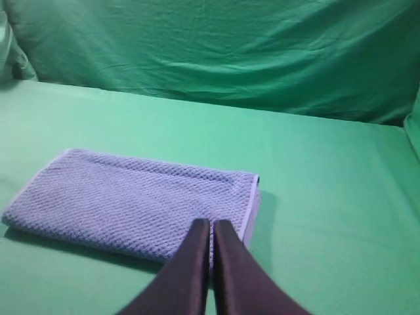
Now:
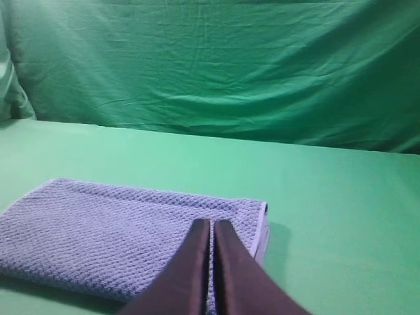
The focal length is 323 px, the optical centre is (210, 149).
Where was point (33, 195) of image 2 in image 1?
[54, 166]
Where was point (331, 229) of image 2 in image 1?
[311, 197]
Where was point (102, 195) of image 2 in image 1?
[114, 165]
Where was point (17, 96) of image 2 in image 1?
[17, 58]
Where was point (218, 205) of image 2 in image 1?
[217, 177]
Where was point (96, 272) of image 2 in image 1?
[119, 235]
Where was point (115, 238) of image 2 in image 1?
[131, 206]
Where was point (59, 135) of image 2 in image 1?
[64, 99]
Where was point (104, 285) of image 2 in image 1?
[126, 245]
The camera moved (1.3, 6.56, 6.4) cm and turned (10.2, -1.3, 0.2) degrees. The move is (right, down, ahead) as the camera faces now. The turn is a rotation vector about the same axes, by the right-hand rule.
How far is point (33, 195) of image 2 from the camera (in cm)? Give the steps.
Match in image 1: (54, 166)
Lens distortion: small
With the camera's turn undone = (54, 166) rotated by (-10.2, 1.3, -0.2) degrees = (59, 225)
Parallax in y = 225 − 195 = 30 px
Pixels from centre = 225 − 149 = 76 px
Depth = (focal length × move down − pixels from centre × move ahead) ÷ parallax = (323 × 6.56 − 76 × 6.4) ÷ 30 = (2118.88 − 486.4) ÷ 30 = 1632.48 ÷ 30 = 54.4 cm
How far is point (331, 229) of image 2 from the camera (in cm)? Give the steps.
Match in image 1: (311, 197)
Lens distortion: small
With the camera's turn undone = (311, 197) rotated by (-10.2, 1.3, -0.2) degrees = (324, 258)
Parallax in y = 258 − 229 = 29 px
Pixels from centre = 258 − 149 = 109 px
Depth = (focal length × move down − pixels from centre × move ahead) ÷ parallax = (323 × 6.56 − 109 × 6.4) ÷ 29 = (2118.88 − 697.6) ÷ 29 = 1421.28 ÷ 29 = 49.0 cm
